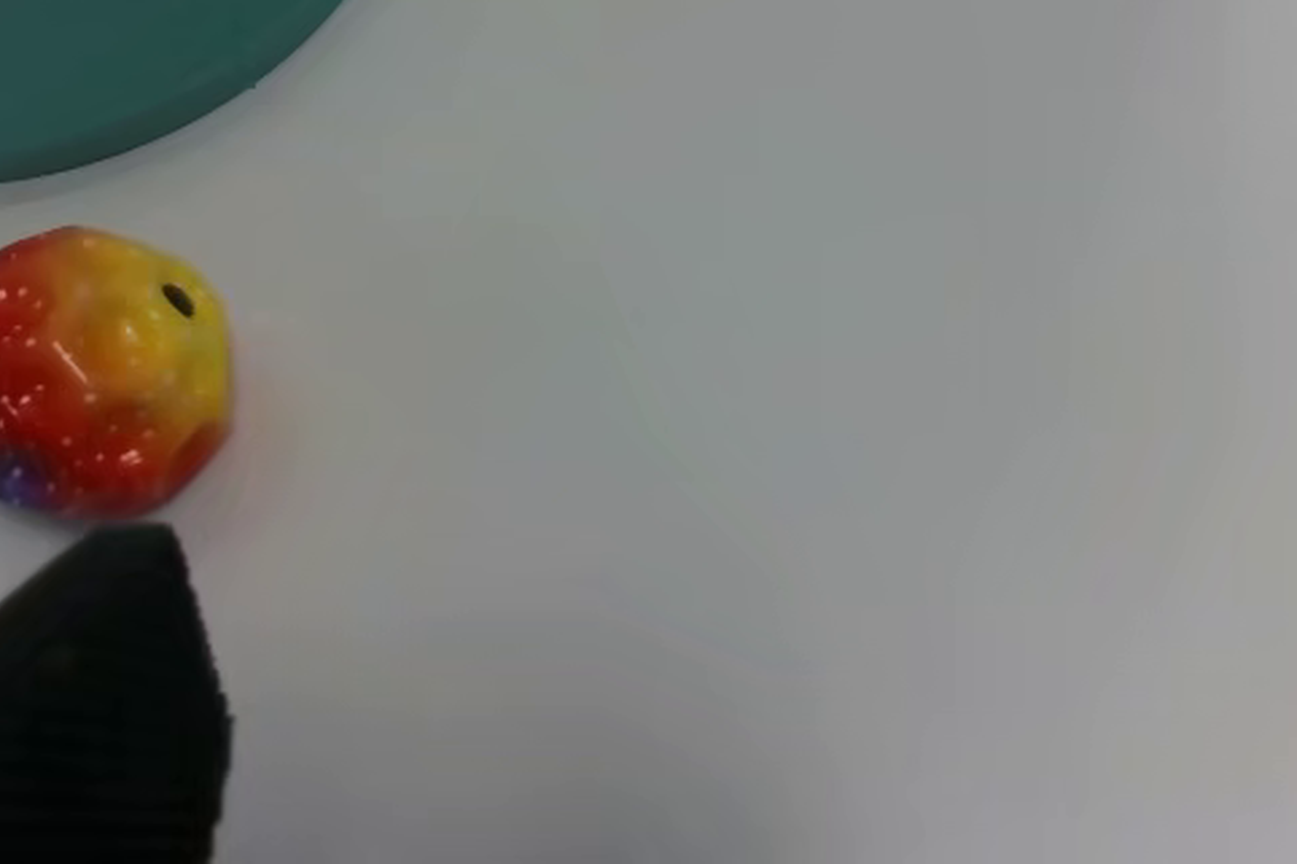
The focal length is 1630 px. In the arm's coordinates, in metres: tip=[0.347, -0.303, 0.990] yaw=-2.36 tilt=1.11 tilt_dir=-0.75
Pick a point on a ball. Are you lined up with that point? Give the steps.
Ball: pixel (76, 351)
Going straight down, the gripper lands: below the image
Error right in the image ≈ -0.170 m
Error up in the image ≈ 0.172 m
Image right, in the arm's axes = (cos(yaw), sin(yaw)) = (cos(-2.36), sin(-2.36)) = (-0.710, -0.704)
Image up, in the arm's axes = (-sin(yaw), cos(yaw)) = (0.704, -0.710)
Move = error right × image right + error up × image up = -0.170 × (-0.710, -0.704) + 0.172 × (0.704, -0.710) = (0.242, -0.002) m
Target = tip + move = (0.347, -0.303) + (0.242, -0.002) = (0.589, -0.305) m
Length of the move = √(0.242² + (-0.002)²) = 0.242 m
Lined up (within 0.02 m)? 0.242 ≥ 0.02, so no
